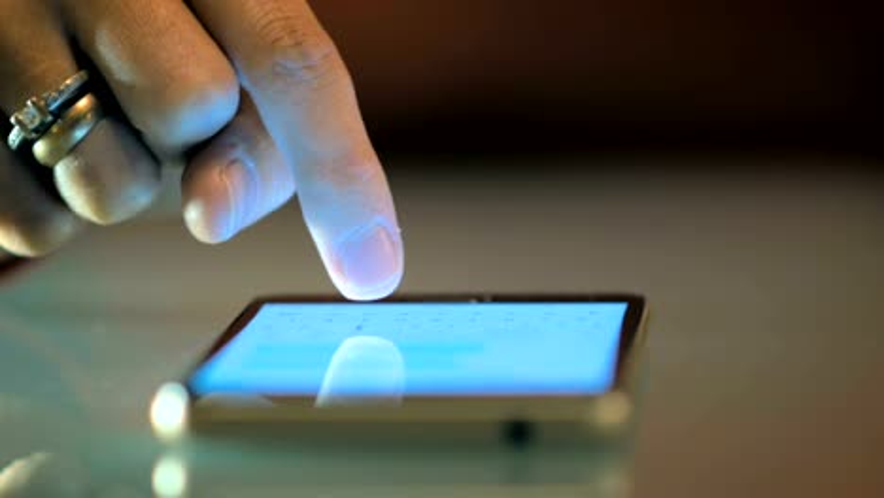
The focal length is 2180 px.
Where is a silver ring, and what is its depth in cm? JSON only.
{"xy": [44, 110], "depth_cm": 34.0}
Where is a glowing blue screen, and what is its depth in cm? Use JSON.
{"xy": [422, 351], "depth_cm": 35.7}
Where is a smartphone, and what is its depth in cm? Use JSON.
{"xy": [416, 370], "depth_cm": 34.5}
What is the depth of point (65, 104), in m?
0.345
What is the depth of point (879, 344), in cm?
38.2
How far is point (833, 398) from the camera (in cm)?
35.0
